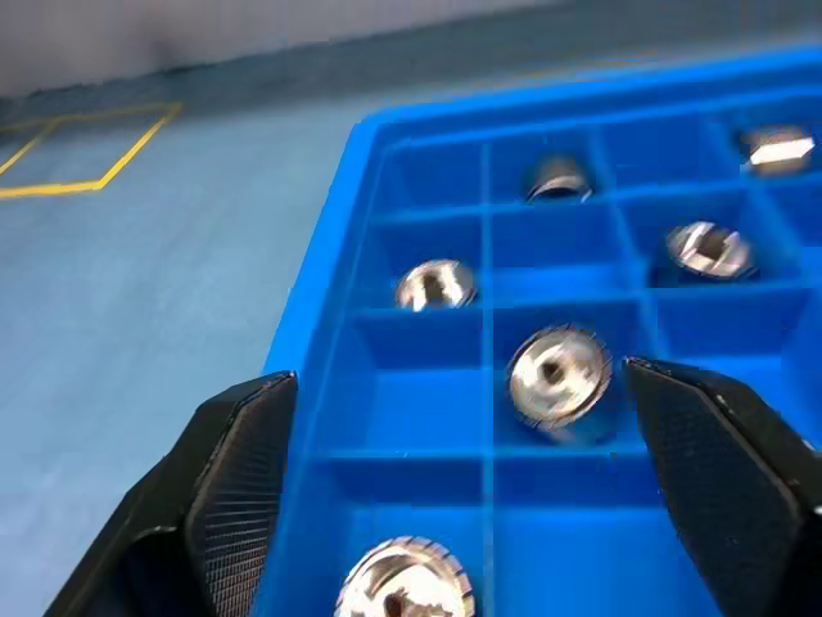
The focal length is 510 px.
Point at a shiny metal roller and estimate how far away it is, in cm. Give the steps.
Position in the image: (409, 577)
Edge pixels: (348, 576), (466, 576)
Apparent size = 466 - 348 = 118 px
Physical size ≈ 3.2 cm
Depth = focal length · physical size / apparent size = 510 · 3.2 / 118 = 13.8 cm
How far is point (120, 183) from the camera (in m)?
0.446
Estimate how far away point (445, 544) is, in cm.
15.6
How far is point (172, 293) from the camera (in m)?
0.318
